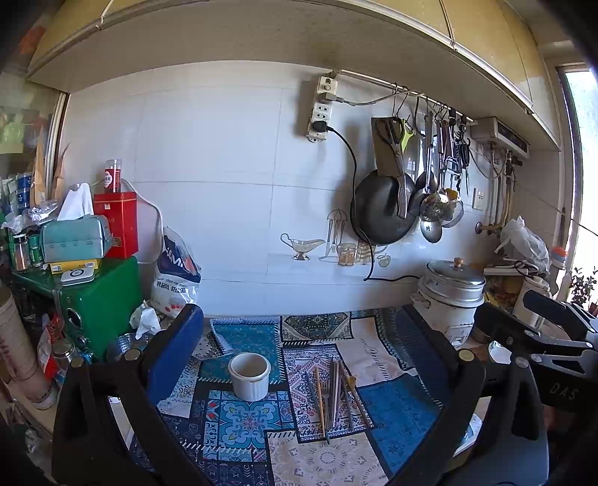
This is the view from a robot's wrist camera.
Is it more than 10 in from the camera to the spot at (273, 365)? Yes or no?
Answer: Yes
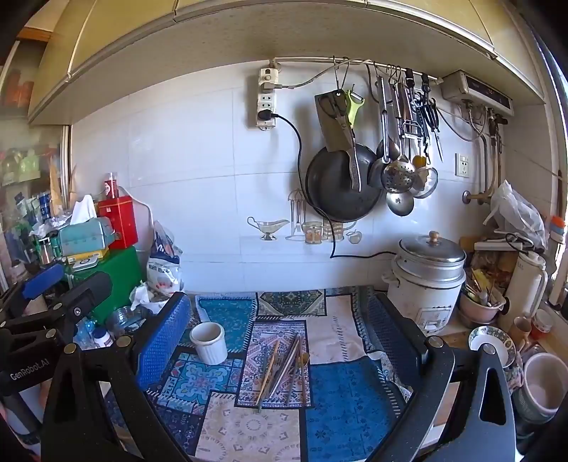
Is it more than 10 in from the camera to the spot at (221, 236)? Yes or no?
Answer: Yes
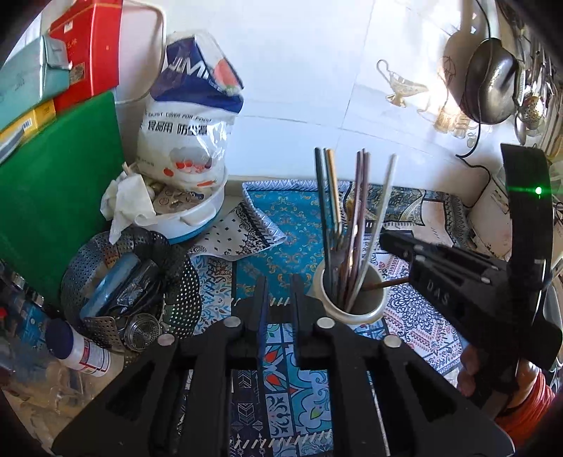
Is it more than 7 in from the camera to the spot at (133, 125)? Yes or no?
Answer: Yes
